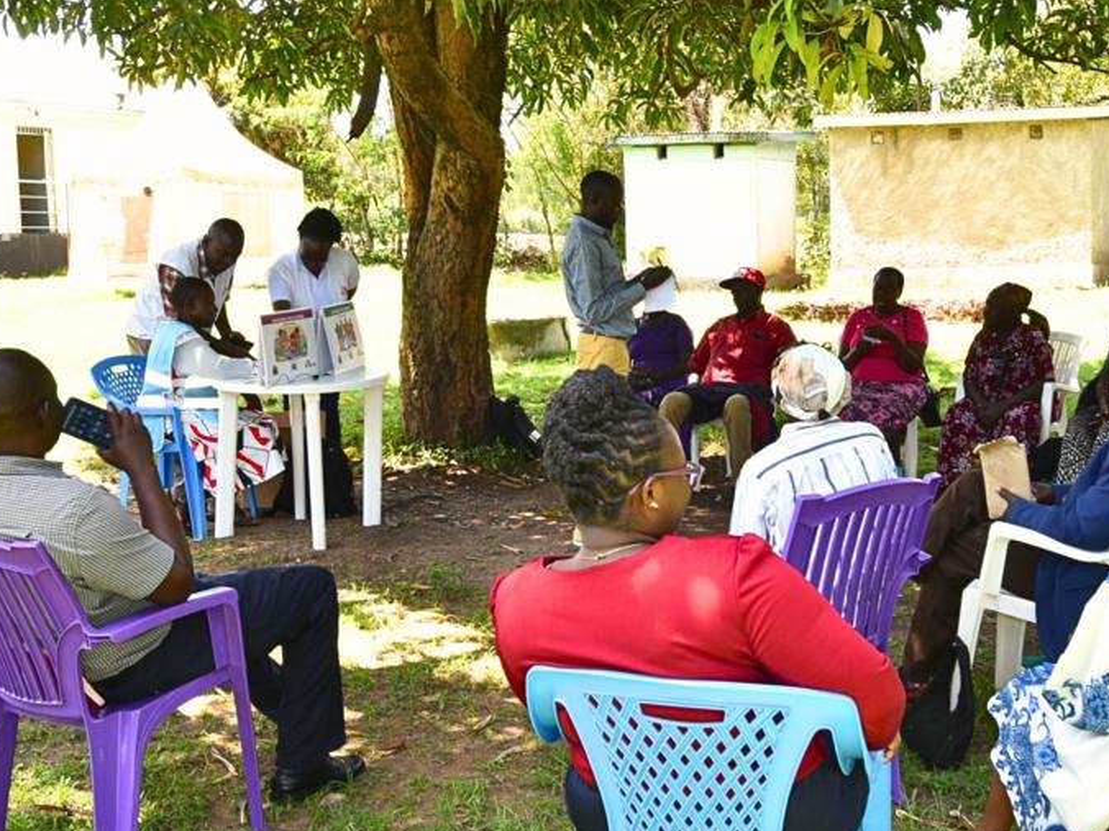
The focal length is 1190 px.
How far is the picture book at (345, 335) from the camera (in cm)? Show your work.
Endpoints: (336, 304), (349, 375)
True span: about 39.1 cm
Apparent span = sqrt((349 - 336)^2 + (375 - 304)^2) = 72 px
Distance from the camera = focal length * true span / apparent span = 1190 * 39.1 / 72 = 646.2 cm
